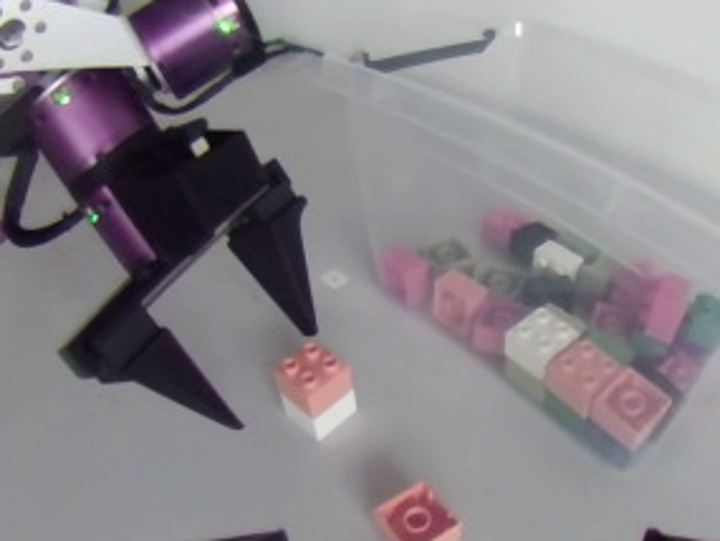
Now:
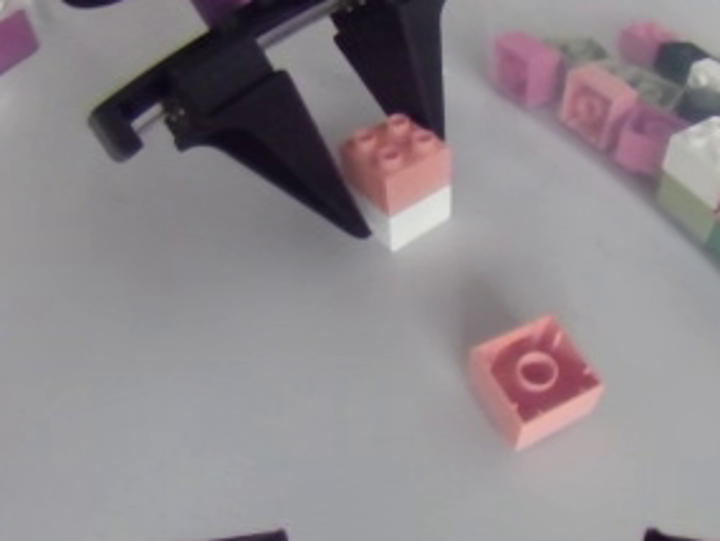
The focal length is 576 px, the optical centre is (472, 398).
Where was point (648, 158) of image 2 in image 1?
[495, 345]
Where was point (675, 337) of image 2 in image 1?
[520, 479]
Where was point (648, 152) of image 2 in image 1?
[494, 341]
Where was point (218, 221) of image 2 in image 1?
[190, 421]
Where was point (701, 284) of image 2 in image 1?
[540, 435]
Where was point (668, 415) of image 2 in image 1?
[515, 536]
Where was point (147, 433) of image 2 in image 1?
out of view
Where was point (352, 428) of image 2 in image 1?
out of view
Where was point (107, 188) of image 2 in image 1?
[97, 389]
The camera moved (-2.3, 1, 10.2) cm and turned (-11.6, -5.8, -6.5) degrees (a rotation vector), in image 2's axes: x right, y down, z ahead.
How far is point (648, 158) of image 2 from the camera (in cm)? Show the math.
Same point in image 1: (495, 345)
Lens distortion: too large to triangulate
Depth by eye ≈ 24.3 cm
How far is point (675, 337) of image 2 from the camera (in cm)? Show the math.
Same point in image 1: (520, 479)
Lens distortion: too large to triangulate
Depth by eye ≈ 21.6 cm
